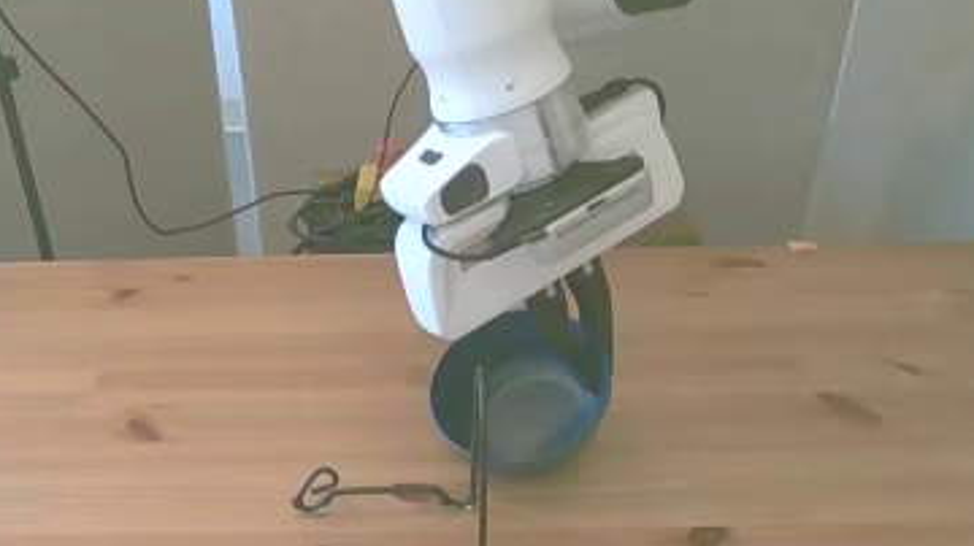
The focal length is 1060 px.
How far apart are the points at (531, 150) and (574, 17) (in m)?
0.101
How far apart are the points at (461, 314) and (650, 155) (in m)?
0.161
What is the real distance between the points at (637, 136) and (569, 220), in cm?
6.8
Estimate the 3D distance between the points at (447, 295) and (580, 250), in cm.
9.7
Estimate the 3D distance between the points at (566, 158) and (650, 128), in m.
0.083
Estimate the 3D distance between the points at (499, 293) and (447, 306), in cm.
3.7
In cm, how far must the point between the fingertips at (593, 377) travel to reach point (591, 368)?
1.9
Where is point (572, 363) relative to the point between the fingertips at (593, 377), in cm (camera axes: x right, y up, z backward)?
-1.8, 1.0, 1.5
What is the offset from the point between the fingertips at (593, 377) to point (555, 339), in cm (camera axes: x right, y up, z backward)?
-3.0, 2.6, 2.2
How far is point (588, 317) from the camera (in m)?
0.706
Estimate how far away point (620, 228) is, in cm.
68.6
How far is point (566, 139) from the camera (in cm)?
62.1
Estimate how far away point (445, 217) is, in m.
0.616
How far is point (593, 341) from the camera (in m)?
0.714
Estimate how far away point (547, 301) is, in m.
0.689
